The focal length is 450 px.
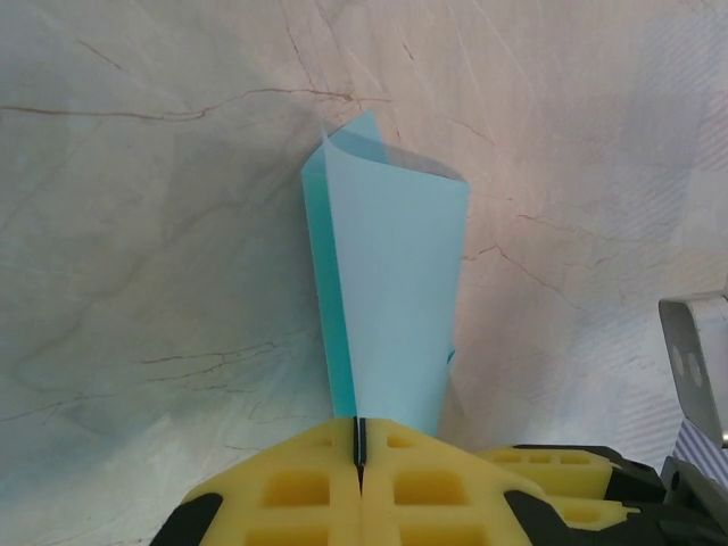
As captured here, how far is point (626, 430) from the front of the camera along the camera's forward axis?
0.329m

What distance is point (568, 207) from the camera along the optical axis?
7.50 inches

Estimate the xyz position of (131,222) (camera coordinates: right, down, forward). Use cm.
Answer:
(-4.2, -1.0, 8.3)

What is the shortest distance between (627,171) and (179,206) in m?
0.219

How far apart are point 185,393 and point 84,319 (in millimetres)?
27

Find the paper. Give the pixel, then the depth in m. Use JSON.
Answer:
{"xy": [393, 307], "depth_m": 0.129}

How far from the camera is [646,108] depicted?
8.61 inches

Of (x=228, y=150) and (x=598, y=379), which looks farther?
(x=598, y=379)

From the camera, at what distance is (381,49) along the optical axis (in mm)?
110

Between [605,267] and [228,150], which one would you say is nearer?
[228,150]

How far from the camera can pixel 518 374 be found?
0.197 m

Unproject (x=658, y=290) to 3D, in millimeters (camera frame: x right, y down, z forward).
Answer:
(203, 11, 299)

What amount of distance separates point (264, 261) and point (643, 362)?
315 mm

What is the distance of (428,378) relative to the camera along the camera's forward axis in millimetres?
150

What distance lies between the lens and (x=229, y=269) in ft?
0.323

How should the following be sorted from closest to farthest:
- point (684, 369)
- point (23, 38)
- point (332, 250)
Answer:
point (23, 38) < point (332, 250) < point (684, 369)

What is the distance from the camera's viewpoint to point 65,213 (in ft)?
0.251

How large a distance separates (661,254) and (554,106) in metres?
0.178
